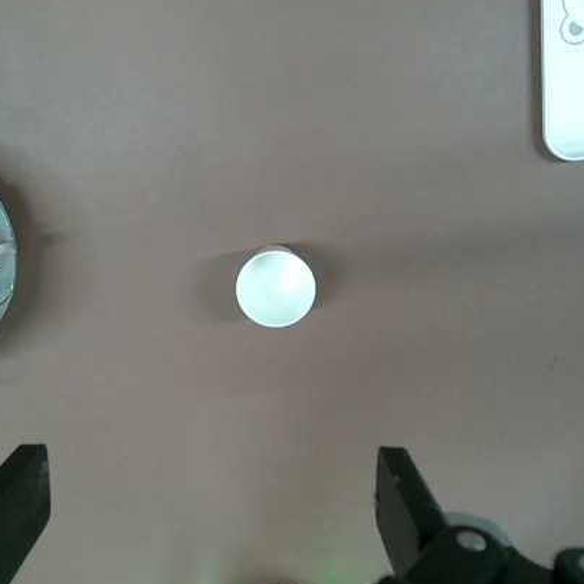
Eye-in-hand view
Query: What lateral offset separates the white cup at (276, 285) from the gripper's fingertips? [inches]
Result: right: 1.5 in
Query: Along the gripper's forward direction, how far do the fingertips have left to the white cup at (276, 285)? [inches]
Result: approx. 15.3 in
